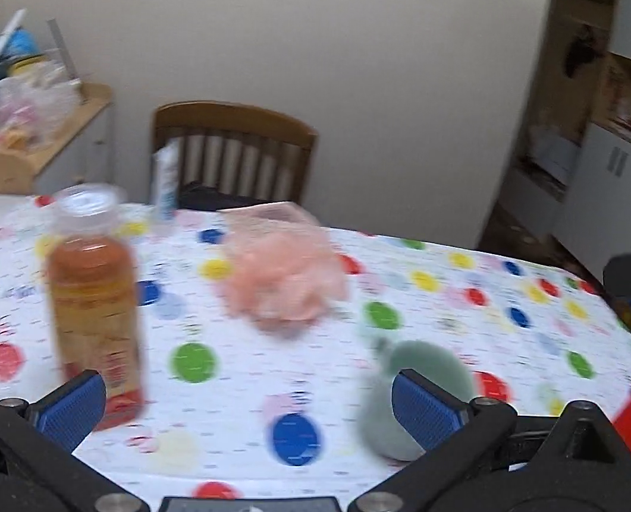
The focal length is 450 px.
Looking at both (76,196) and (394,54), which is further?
(394,54)

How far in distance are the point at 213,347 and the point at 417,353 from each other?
0.186 meters

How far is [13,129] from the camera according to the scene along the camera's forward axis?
0.601 metres

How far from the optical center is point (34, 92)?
0.636 metres

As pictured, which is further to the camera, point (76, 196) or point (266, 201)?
point (266, 201)

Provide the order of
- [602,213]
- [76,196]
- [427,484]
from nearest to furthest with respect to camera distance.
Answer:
[427,484] < [76,196] < [602,213]

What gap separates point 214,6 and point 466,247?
44.88 inches

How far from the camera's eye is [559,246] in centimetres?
253.9

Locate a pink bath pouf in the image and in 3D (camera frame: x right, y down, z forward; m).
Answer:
[284,276], at (-0.029, 0.019, 0.415)

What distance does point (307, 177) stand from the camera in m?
1.292

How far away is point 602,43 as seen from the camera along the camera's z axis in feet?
7.582

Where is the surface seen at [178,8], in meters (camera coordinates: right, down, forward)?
(-0.329, -0.639, 0.974)

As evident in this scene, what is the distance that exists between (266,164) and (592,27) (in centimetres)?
277.9

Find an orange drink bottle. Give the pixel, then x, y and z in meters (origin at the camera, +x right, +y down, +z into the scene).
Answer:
(93, 300), at (-0.130, 0.026, 0.239)

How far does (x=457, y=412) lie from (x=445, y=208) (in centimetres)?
142.0

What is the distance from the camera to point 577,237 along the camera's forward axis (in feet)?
7.677

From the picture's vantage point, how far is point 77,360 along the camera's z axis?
0.254 metres

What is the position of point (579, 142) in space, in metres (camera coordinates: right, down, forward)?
(1.738, -0.730, 2.462)

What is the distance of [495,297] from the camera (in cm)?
60.0
